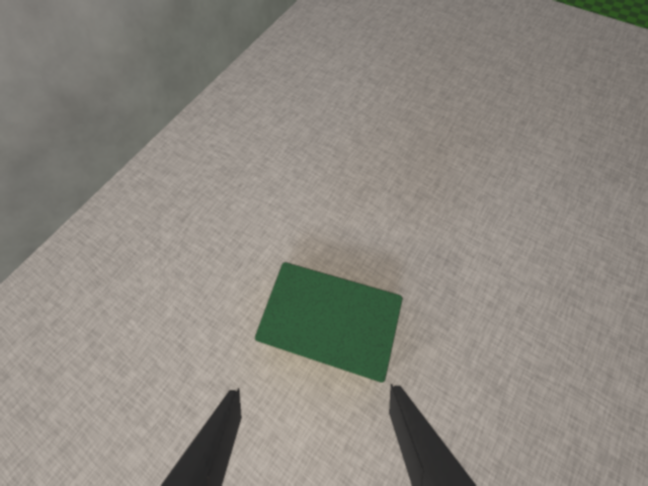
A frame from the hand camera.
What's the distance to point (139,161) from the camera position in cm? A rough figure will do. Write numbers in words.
thirty-five centimetres
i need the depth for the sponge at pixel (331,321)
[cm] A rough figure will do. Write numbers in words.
twenty-three centimetres
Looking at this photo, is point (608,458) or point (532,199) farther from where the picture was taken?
point (532,199)
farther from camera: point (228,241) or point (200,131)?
point (200,131)
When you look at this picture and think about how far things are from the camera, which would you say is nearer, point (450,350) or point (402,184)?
point (450,350)
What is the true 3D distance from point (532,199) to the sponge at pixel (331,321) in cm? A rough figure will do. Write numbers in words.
twenty-four centimetres
